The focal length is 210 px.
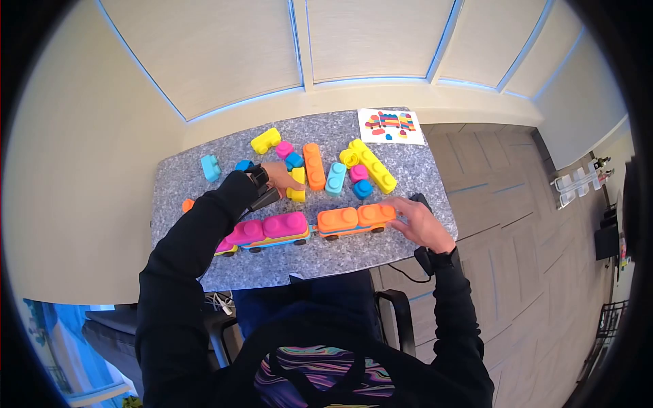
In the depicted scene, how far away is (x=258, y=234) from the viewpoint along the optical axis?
1.405ft

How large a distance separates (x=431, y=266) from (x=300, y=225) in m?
0.302

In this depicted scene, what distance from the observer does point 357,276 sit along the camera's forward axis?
0.619m

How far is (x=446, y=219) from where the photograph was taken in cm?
54.4

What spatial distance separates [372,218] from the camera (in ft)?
1.486

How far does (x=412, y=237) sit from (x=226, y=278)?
49.1cm

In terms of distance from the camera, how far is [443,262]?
0.358 m

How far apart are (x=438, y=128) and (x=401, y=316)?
1.528 meters

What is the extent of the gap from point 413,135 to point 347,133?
222mm

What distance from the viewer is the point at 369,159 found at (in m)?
0.555

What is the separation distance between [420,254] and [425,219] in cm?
8.2

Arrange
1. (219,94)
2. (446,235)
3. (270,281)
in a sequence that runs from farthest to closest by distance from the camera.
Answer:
(219,94), (270,281), (446,235)

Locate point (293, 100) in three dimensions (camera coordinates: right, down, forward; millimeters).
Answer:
(-169, -652, 1119)

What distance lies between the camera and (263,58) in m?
0.896

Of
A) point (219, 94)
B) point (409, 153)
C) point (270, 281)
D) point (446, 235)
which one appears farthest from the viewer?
point (219, 94)

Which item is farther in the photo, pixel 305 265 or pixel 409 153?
pixel 409 153

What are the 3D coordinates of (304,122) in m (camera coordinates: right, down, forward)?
(-0.055, -0.285, 0.641)

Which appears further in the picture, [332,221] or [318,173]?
[318,173]

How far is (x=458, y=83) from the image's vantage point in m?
1.148

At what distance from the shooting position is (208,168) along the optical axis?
1.846 feet

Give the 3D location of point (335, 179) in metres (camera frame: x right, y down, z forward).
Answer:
(0.037, -0.078, 0.546)

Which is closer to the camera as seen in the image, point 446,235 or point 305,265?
point 446,235

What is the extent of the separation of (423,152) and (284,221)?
490mm
